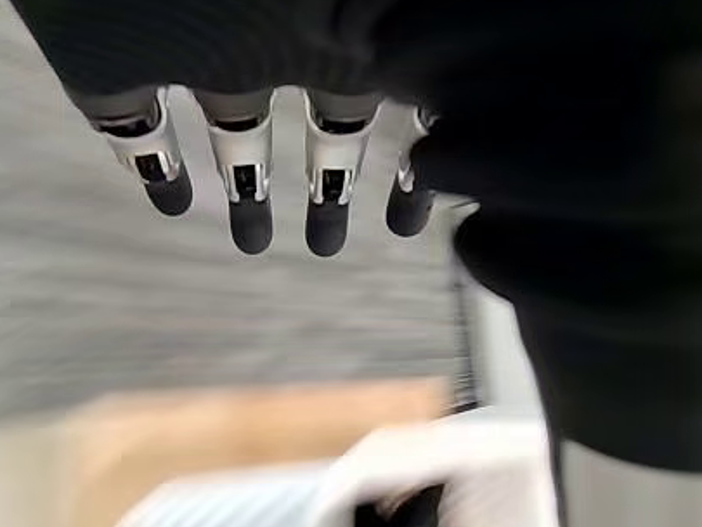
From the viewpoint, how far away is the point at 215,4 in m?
0.07

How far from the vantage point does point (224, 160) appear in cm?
14.9

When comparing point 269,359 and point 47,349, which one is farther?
point 269,359

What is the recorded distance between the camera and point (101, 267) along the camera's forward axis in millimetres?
624

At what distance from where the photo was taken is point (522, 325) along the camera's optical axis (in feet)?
0.24

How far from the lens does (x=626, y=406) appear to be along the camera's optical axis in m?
0.07

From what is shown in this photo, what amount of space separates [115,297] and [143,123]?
57.4cm

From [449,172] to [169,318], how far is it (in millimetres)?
676

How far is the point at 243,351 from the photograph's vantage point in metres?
0.79

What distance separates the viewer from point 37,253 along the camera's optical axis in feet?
1.85

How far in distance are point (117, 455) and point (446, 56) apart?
0.936 feet

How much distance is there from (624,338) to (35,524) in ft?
1.23

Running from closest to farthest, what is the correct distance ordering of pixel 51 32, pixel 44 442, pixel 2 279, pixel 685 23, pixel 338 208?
pixel 685 23, pixel 51 32, pixel 338 208, pixel 44 442, pixel 2 279

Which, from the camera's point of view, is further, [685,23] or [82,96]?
[82,96]

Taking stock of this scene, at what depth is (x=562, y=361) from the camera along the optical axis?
6.9 cm

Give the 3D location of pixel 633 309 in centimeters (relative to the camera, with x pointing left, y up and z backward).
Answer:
(-3.0, -0.5, -6.0)

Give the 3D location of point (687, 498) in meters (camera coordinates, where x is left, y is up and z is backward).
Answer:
(-0.038, -0.027, -0.064)

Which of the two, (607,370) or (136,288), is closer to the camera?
(607,370)

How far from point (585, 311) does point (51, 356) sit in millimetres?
611

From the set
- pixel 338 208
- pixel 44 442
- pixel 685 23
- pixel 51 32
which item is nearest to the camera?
pixel 685 23

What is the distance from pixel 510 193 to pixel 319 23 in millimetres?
31

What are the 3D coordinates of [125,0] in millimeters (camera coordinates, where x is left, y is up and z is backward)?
(28, 33, -69)

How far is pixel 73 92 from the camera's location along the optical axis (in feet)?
0.28
